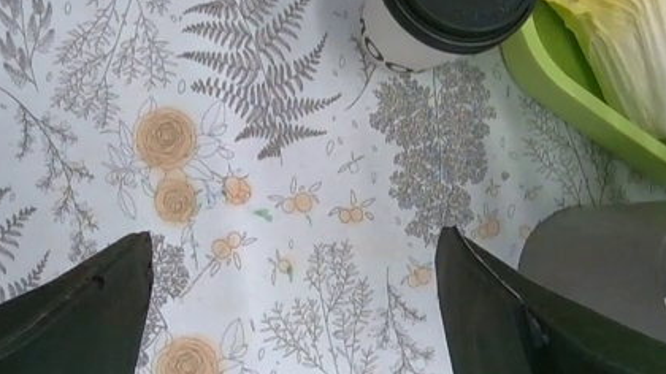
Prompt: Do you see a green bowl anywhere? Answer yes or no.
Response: Yes

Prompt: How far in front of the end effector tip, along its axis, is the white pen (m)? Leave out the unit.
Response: White pen not found

